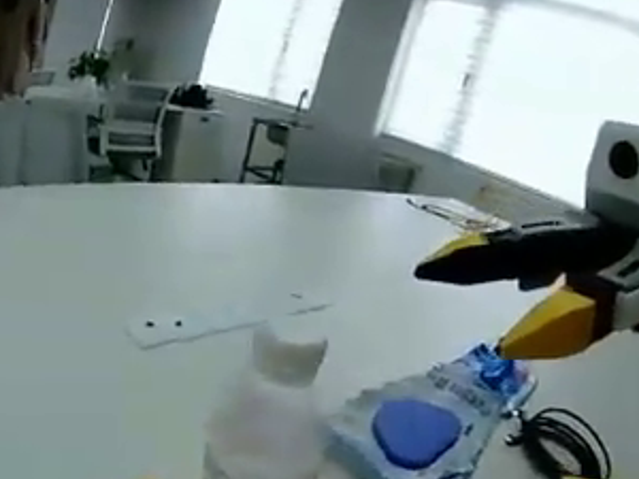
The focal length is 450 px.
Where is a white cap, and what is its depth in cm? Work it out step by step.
Location: (288, 348)
Opposite edges: (254, 351), (324, 351)
Size in pixels = 324 - 254 = 70 px
Physical size ≈ 2.9 cm
Depth = focal length × physical size / size in pixels = 450 × 2.9 / 70 = 18.6 cm
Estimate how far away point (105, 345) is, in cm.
39.4
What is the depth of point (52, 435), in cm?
27.2
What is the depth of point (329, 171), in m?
1.812
